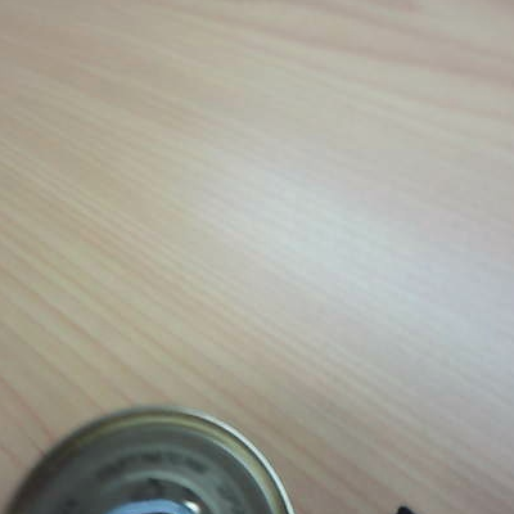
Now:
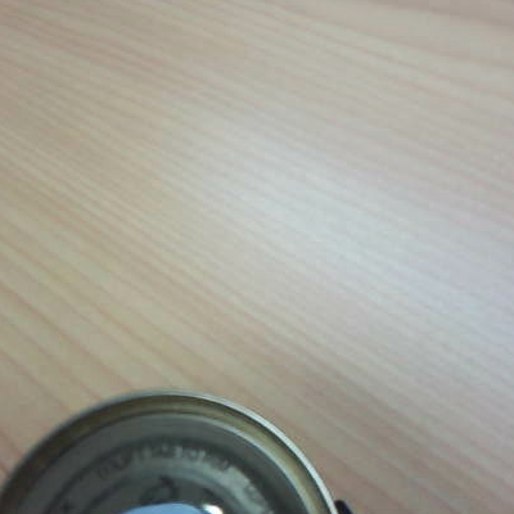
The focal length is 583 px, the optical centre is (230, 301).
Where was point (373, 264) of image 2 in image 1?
[378, 288]
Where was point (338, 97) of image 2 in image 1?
[346, 140]
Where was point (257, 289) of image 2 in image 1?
[275, 310]
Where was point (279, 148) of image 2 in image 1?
[294, 185]
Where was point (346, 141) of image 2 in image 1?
[354, 180]
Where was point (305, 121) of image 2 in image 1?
[317, 162]
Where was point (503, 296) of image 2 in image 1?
[494, 318]
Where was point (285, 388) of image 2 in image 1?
[301, 398]
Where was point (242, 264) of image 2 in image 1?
[261, 287]
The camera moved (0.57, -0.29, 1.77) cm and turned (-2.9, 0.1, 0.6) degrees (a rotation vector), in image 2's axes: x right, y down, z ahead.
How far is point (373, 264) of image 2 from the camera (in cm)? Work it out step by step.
Match in image 1: (378, 288)
Lens distortion: small
Corrected for the turn = (378, 288) rotated by (2.9, -0.1, -0.6) degrees = (377, 257)
Disparity in y = 257 - 264 = -7 px, too small to triangulate
Depth by eye: about 14.9 cm
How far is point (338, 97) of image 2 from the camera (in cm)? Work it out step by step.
Match in image 1: (346, 140)
Lens distortion: small
Corrected for the turn = (346, 140) rotated by (2.9, -0.1, -0.6) degrees = (345, 107)
Disparity in y = 107 - 97 = 10 px
Pixels from centre = 107 - 301 = -194 px
Depth = (focal length * move down - pixels from centre * move ahead) / disparity = (583 * (-0.29) - (-194) * 1.77) / 10 = (-169.07 - (-343.38)) / 10 = 174.31 / 10 = 17.4 cm
